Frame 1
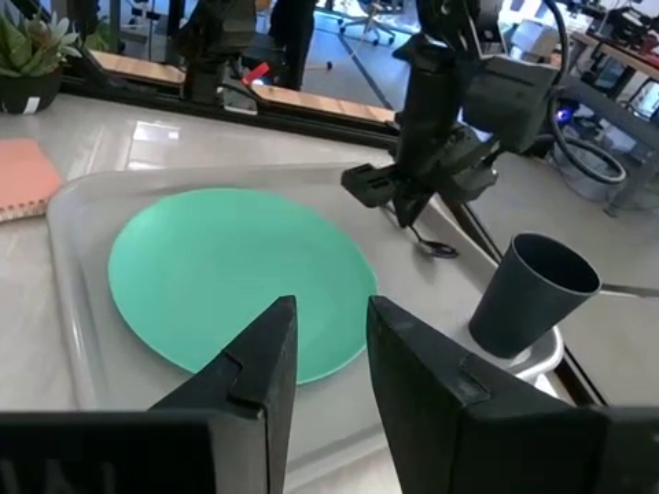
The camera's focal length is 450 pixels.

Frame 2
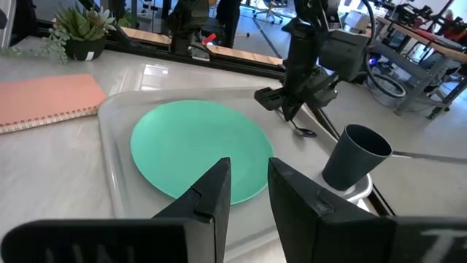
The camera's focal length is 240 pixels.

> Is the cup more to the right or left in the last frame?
right
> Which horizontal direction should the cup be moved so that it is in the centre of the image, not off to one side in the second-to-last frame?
left
